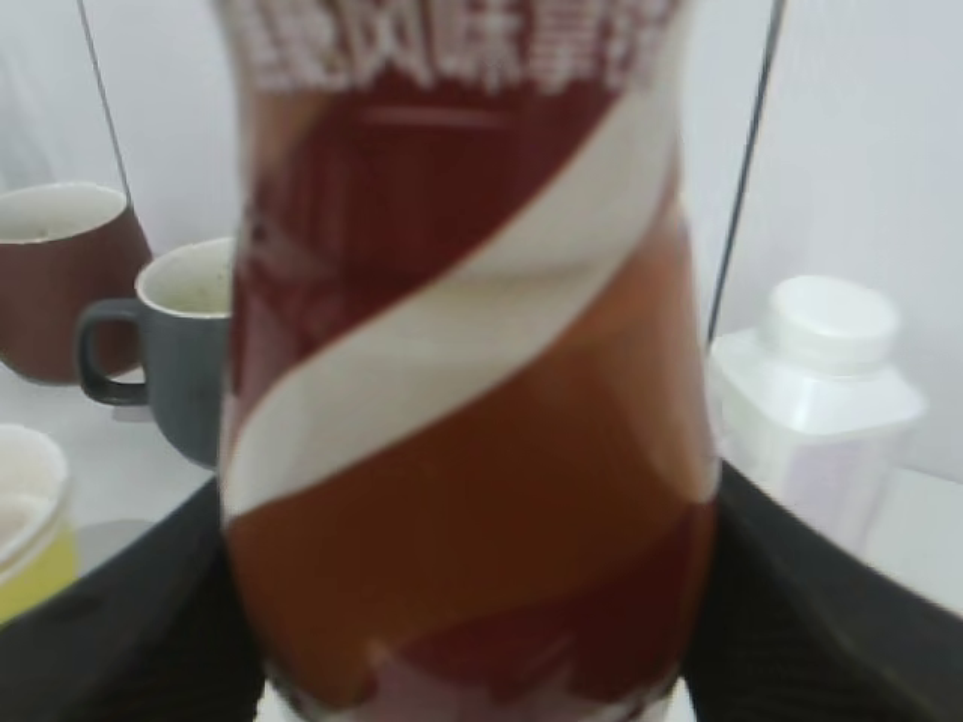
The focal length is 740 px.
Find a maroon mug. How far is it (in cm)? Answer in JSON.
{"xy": [75, 251], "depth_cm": 36.1}
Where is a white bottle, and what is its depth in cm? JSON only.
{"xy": [817, 414], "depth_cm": 23.2}
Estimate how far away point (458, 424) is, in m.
0.064
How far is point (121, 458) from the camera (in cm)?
34.7
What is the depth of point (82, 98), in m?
0.519
